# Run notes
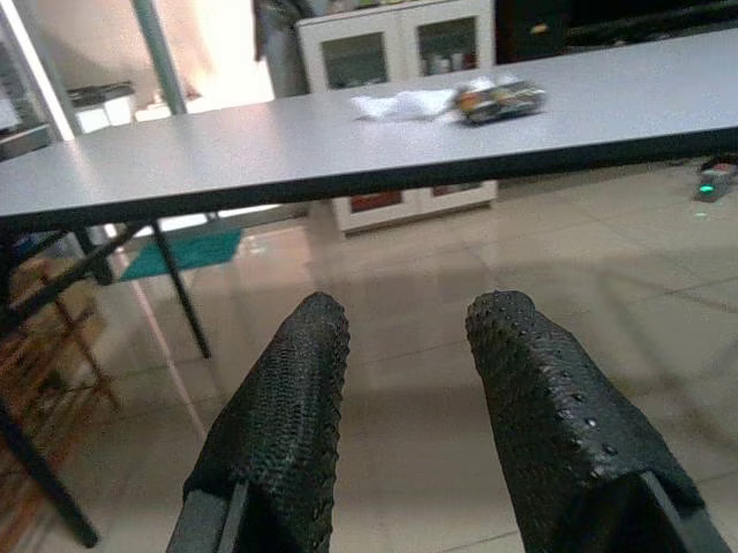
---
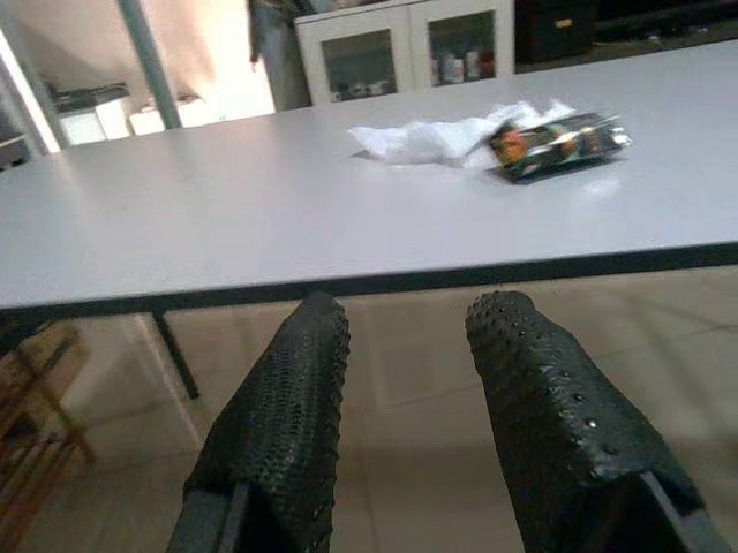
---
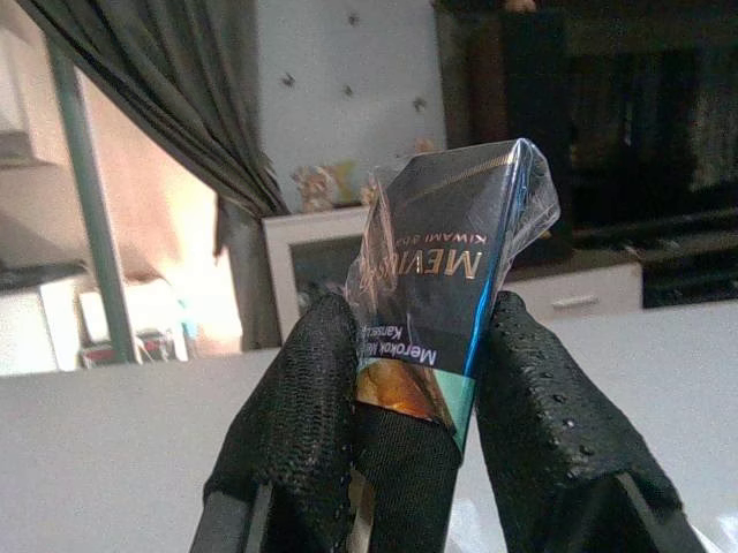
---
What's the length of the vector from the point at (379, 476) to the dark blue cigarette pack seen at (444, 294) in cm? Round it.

3

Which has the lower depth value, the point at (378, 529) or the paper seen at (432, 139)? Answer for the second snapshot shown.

paper seen at (432, 139)

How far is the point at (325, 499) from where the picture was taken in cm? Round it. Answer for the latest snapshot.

6

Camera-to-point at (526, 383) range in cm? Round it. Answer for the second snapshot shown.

7

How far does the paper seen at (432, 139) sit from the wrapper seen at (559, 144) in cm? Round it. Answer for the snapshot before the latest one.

11

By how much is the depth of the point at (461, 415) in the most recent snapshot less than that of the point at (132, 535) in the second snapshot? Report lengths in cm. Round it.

79

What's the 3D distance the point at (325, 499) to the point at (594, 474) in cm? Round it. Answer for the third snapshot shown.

3

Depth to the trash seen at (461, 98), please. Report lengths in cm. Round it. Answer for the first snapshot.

53

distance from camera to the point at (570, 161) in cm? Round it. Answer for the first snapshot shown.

42

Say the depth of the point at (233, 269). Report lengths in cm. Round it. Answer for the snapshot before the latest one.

32

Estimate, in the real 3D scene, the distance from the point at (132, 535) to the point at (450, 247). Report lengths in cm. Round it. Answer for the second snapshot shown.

91

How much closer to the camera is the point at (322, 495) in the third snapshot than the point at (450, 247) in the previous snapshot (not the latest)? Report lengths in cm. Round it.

24

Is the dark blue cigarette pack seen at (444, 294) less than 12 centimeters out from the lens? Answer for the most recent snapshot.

Yes

